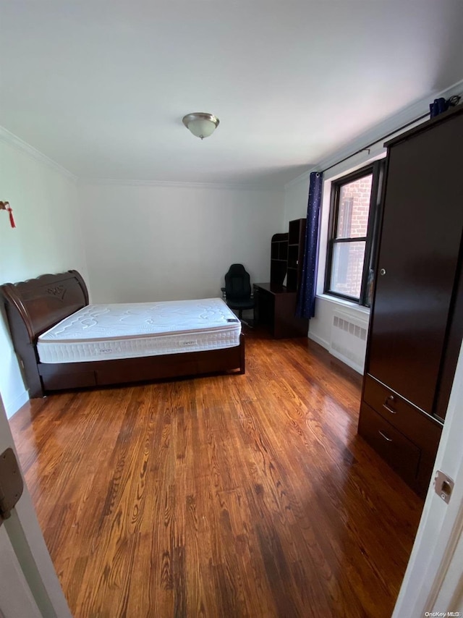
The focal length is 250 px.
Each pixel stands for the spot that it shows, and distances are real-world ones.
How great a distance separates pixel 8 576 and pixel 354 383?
278 cm

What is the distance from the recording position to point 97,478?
158 centimetres

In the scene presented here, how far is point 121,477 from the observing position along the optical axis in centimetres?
159

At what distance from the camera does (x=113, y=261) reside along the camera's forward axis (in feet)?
13.9

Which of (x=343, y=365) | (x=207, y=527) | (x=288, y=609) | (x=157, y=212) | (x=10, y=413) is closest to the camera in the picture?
(x=288, y=609)

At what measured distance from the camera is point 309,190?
3.35 m

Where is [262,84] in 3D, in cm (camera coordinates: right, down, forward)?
(20, -148, 167)

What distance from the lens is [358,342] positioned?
286cm

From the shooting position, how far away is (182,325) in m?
2.70

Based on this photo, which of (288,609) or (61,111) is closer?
(288,609)

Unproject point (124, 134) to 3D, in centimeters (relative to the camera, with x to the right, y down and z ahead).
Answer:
(-100, -163, 237)

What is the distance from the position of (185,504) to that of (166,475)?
0.80 ft

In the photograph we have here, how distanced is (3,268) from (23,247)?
1.22 feet

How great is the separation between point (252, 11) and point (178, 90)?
744 mm

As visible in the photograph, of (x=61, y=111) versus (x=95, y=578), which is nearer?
(x=95, y=578)

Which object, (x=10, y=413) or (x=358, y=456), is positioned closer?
(x=358, y=456)

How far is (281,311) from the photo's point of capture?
12.5ft

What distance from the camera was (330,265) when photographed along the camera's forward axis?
359cm

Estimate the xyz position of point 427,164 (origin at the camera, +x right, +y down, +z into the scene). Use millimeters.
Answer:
(1006, -742, 1308)

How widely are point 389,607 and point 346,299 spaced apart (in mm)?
2699

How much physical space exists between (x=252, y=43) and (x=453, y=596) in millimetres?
2155

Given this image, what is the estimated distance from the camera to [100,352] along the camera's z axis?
2.44 metres

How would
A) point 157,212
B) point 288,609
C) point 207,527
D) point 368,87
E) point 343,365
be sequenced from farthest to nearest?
1. point 157,212
2. point 343,365
3. point 368,87
4. point 207,527
5. point 288,609
